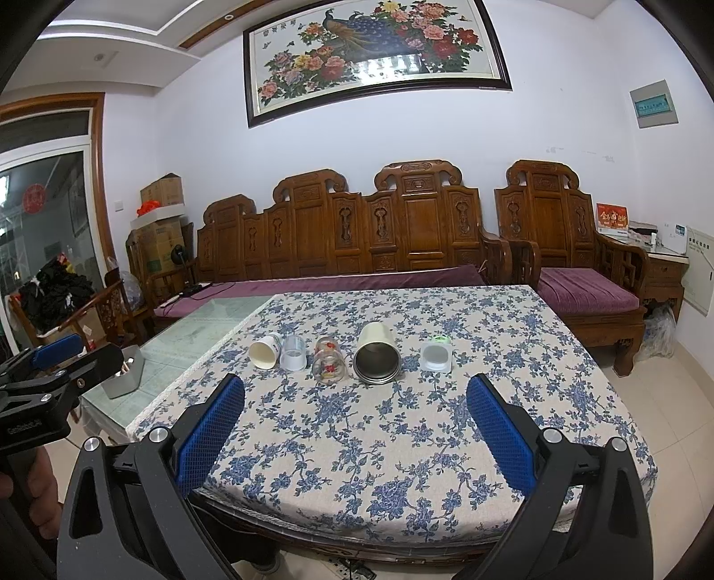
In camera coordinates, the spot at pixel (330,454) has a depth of 36 centimetres.
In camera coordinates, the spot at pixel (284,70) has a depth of 140 centimetres.
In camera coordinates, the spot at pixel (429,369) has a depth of 53 centimetres.
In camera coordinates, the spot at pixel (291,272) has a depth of 180 centimetres.
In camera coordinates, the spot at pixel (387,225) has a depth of 159 centimetres.
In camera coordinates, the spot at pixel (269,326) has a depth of 83 centimetres.
